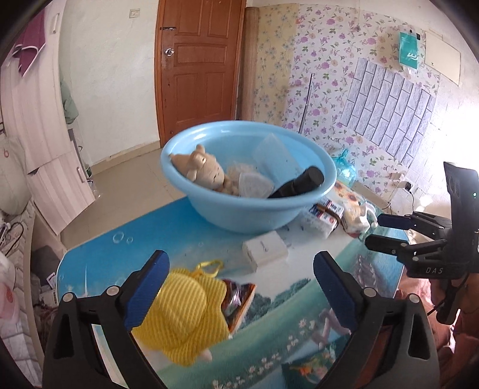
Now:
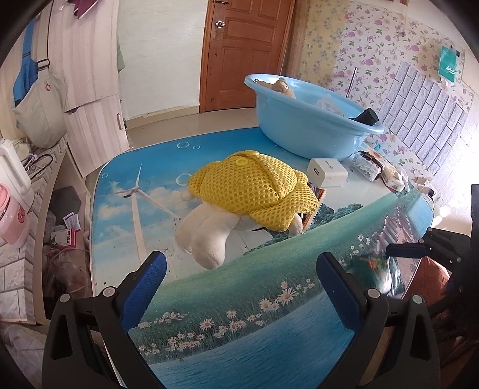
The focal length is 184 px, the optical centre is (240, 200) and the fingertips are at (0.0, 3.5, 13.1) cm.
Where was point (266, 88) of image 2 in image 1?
[177, 171]
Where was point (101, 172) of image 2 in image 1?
[58, 271]
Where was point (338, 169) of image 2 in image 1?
[275, 249]
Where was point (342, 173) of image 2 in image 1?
[279, 253]
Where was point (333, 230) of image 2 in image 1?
[267, 324]
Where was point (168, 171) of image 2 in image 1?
[108, 274]
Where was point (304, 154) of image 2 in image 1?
[241, 229]
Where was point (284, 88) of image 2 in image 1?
[199, 163]
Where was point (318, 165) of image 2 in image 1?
[250, 252]
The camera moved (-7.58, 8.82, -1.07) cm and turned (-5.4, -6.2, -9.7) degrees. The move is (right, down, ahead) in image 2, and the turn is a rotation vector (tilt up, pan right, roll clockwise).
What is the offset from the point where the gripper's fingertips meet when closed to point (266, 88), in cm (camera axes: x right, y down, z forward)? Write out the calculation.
Same point in image 1: (177, 171)
Lens distortion: too large to triangulate
Estimated depth ≈ 20.3 cm
Right of the camera ≈ 3.3 cm
Down from the camera ≈ -14.4 cm
Offset = (right, down, depth) − fingertips = (3.3, -14.4, 20.3) − (0.0, 3.5, 13.1) = (3.3, -17.9, 7.2) cm
Between the fingers? no
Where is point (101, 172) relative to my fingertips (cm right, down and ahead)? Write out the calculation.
Same point in image 1: (58, 271)
Lens distortion: too large to triangulate
Estimated depth ≈ 20.7 cm
Right of the camera ≈ -19.9 cm
Down from the camera ≈ -4.1 cm
Offset = (right, down, depth) − fingertips = (-19.9, -4.1, 20.7) − (0.0, 3.5, 13.1) = (-19.9, -7.6, 7.6) cm
Between the fingers? no
